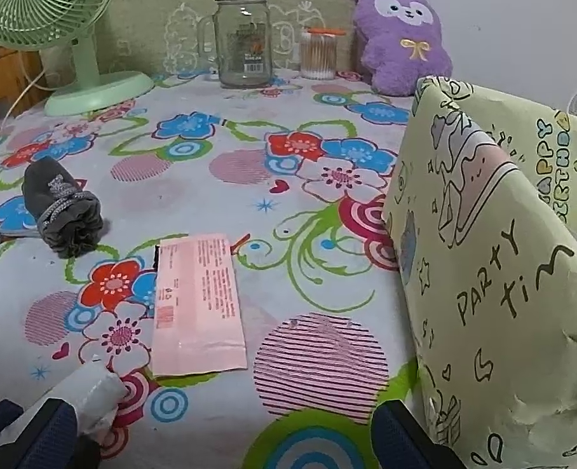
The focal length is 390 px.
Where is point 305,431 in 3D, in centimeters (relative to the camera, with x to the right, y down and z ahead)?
(0.8, 7.2, 13.2)

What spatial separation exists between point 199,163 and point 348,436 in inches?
9.56

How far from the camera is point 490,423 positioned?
0.08m

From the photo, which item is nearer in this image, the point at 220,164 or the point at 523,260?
the point at 523,260

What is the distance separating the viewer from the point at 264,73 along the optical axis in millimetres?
499

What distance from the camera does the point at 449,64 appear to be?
511 millimetres

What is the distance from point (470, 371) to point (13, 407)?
0.533 feet

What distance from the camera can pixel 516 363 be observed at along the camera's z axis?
0.08 metres

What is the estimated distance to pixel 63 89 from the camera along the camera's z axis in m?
0.51

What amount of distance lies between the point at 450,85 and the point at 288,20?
1.674 feet

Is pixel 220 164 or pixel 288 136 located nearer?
pixel 220 164

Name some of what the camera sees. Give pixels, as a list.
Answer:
- yellow-green paper-wrapped box [563, 273]

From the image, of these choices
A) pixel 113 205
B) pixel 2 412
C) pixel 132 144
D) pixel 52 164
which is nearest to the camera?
pixel 2 412

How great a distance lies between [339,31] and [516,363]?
0.54 m

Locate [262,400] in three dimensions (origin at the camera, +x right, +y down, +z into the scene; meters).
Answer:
(-0.009, 0.064, 0.142)

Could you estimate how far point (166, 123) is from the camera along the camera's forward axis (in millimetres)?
398

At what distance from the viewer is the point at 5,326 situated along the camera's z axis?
162 millimetres

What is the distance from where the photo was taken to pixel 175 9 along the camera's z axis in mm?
559
